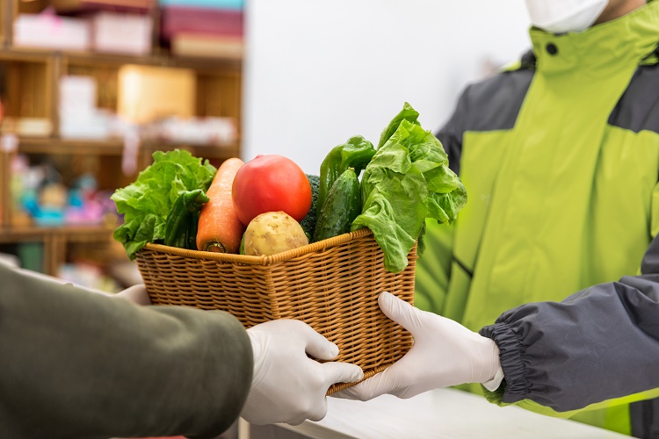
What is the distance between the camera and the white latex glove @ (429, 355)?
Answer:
It's roughly 1.249 m from the lens.
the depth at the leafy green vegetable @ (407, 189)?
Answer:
Looks like 1.172 m.
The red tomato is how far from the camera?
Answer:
1.161 m, roughly.
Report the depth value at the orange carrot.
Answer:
It's 1.200 m away.
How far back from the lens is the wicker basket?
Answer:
Roughly 1.139 m from the viewpoint.
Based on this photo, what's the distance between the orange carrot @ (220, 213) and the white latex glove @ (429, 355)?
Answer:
approx 0.274 m
